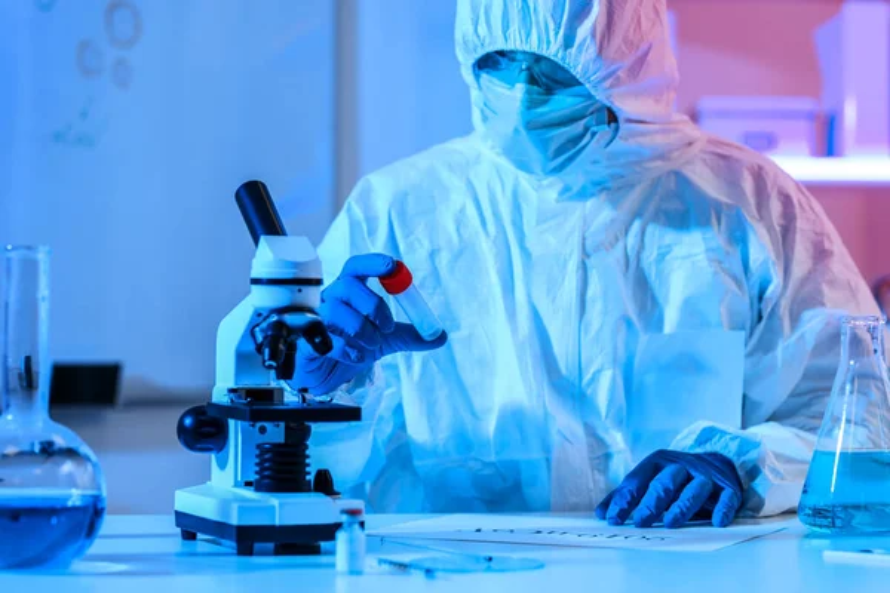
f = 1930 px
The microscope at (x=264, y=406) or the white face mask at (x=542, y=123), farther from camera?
The more distant is the white face mask.
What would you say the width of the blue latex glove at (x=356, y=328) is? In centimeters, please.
10.0 cm, roughly.
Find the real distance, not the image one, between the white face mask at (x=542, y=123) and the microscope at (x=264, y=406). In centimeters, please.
About 59.0 cm apart.
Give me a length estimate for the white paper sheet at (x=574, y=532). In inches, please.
It comes to about 13.2 in.
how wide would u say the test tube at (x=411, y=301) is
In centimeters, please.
It's about 1.8 cm across.
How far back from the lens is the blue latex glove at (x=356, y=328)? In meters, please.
It's 1.595 m away.
